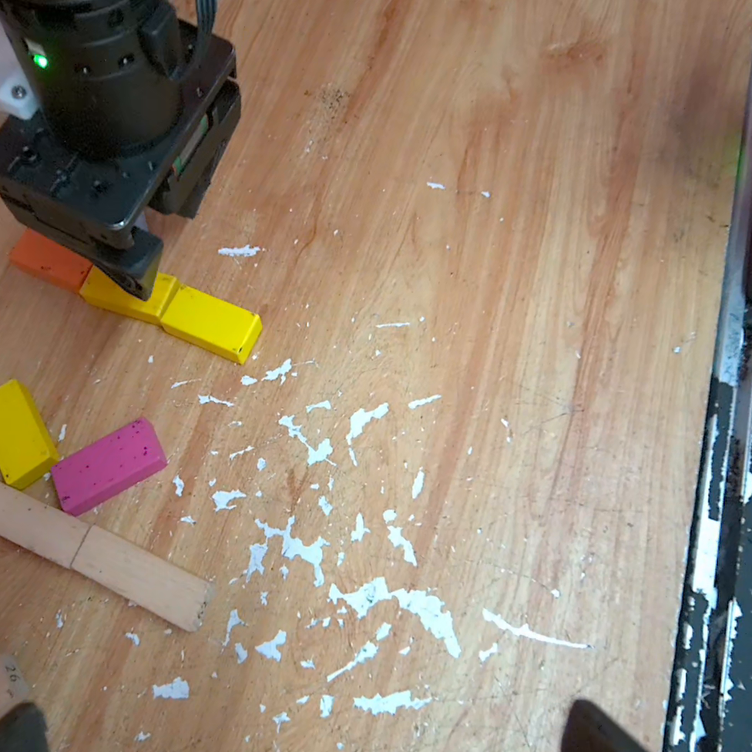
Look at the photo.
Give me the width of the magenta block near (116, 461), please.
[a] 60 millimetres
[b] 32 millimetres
[b] 32 millimetres

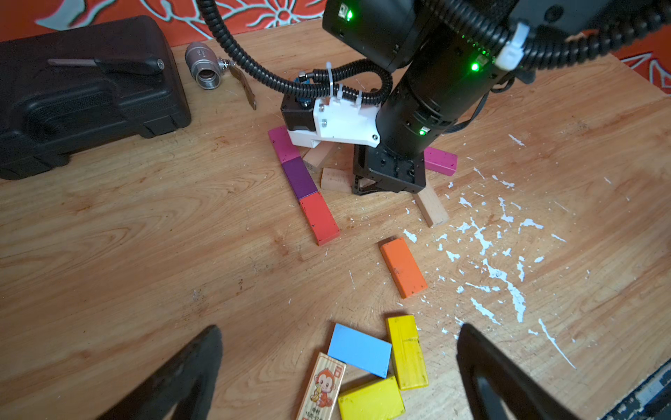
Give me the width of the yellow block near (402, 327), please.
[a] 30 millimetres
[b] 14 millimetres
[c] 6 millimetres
[a] 30 millimetres

